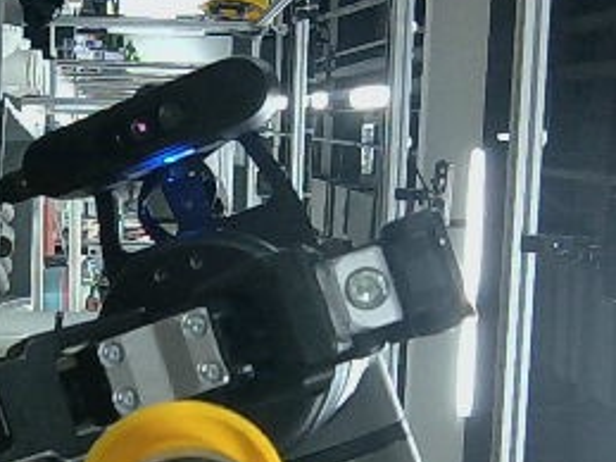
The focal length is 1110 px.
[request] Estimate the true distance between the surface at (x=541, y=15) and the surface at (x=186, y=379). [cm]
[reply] ~115.0 cm
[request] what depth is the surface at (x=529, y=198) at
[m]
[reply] ~1.357 m
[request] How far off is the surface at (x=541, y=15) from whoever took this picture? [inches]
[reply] ~52.8 in
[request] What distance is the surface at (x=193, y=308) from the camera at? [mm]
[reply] ~279 mm
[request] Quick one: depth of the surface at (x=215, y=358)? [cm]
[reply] ~26.6 cm
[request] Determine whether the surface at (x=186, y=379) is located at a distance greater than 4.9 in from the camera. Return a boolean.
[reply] True
